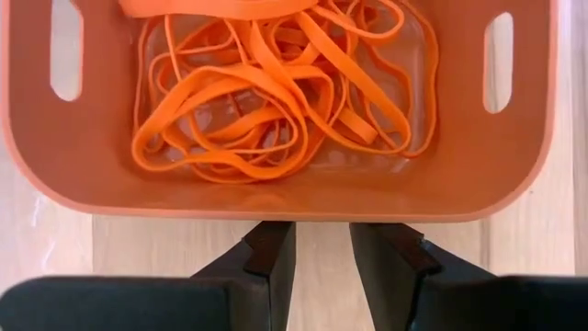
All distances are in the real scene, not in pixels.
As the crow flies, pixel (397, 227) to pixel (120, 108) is 11.5 cm.
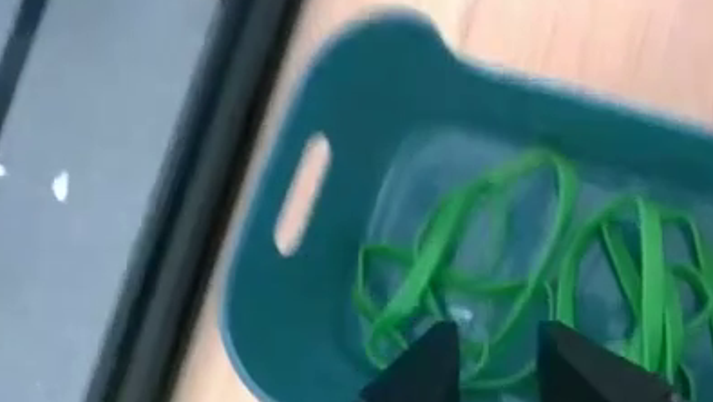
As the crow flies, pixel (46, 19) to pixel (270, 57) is 131.9 cm.
